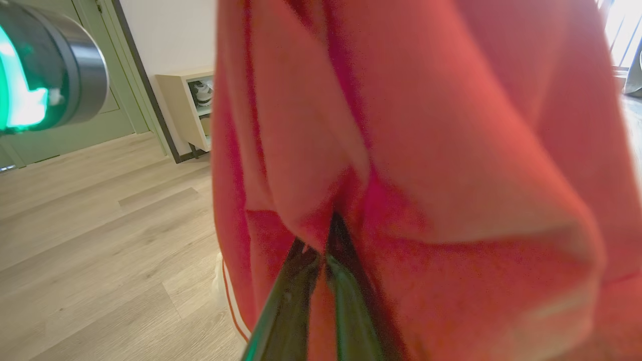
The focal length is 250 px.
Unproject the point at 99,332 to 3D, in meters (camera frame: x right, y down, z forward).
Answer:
(-0.563, 0.391, 0.615)

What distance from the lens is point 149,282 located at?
738 millimetres

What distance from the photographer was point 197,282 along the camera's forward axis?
72.6cm

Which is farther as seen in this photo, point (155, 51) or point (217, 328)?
point (155, 51)

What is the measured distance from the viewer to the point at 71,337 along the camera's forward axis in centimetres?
60.6

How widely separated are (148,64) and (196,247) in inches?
44.33

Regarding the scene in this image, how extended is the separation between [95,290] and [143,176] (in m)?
0.781

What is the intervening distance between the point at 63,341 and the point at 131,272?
8.72 inches

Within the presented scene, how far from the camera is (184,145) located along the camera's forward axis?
1481mm

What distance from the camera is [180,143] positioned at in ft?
4.805

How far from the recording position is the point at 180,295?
27.27 inches

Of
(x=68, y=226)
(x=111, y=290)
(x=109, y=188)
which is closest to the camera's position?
(x=111, y=290)

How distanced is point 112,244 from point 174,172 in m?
0.549

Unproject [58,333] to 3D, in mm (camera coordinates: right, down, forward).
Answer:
(-680, 402, 615)

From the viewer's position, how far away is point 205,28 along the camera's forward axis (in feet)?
4.856

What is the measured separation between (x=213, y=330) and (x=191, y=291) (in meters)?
0.152

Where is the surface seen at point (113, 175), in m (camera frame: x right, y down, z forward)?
(-1.185, -0.021, 1.413)

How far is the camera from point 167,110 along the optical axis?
1404mm

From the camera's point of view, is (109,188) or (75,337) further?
(109,188)

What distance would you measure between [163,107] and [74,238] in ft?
2.567

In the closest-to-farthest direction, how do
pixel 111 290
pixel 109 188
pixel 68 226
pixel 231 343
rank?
1. pixel 231 343
2. pixel 111 290
3. pixel 68 226
4. pixel 109 188

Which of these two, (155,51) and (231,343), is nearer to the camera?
(231,343)

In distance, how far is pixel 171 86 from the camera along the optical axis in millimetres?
1277
